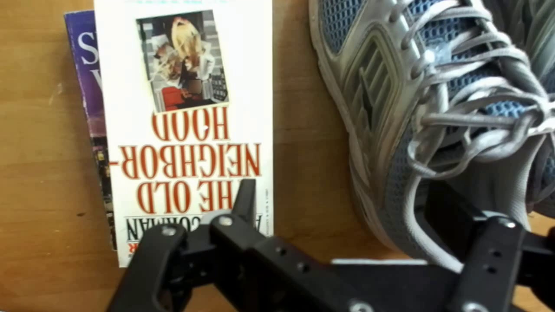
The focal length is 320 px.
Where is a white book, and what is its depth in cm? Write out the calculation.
Pixel: (185, 48)
Edges: (107, 133), (272, 132)
Size in the image = sqrt((272 - 107)**2 + (133 - 132)**2) = 165 px
Actual size ~ 10.4 cm
Depth = focal length * actual size / size in the image = 320 * 10.4 / 165 = 20.2 cm
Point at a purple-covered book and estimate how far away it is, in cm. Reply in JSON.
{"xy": [79, 20], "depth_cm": 20.6}
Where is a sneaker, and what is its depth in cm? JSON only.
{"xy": [438, 93], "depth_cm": 15.2}
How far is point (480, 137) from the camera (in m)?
0.15
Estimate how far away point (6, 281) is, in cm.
26.7
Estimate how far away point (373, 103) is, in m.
0.19
